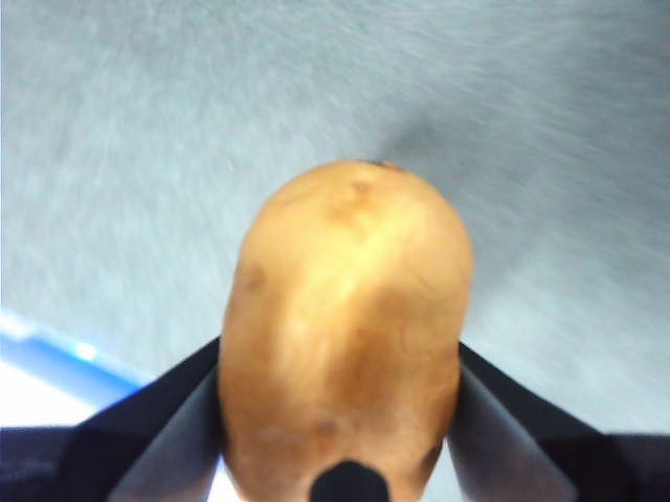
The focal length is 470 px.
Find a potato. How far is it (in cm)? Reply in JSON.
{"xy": [345, 313], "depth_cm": 8.3}
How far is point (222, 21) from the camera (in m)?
0.181
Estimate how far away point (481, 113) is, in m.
0.177
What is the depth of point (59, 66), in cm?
19.1
